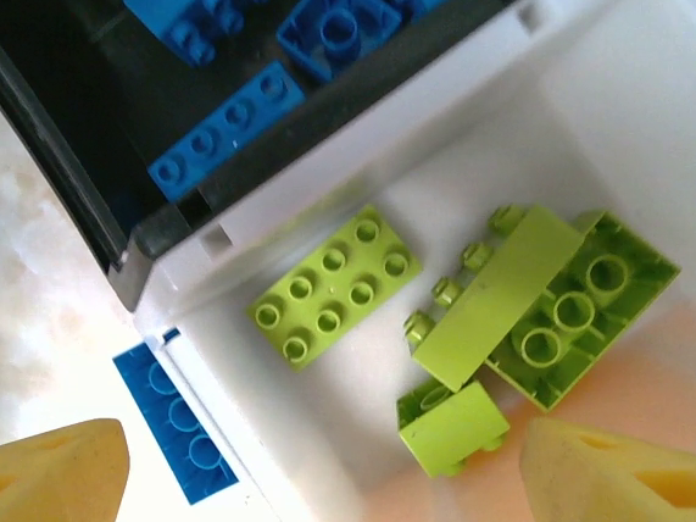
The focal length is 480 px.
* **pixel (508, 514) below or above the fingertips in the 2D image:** Below
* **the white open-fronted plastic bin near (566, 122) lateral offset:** Right: 9.2 centimeters
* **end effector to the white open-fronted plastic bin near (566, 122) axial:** 11.5 centimeters
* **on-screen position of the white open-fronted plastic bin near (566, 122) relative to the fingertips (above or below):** Above
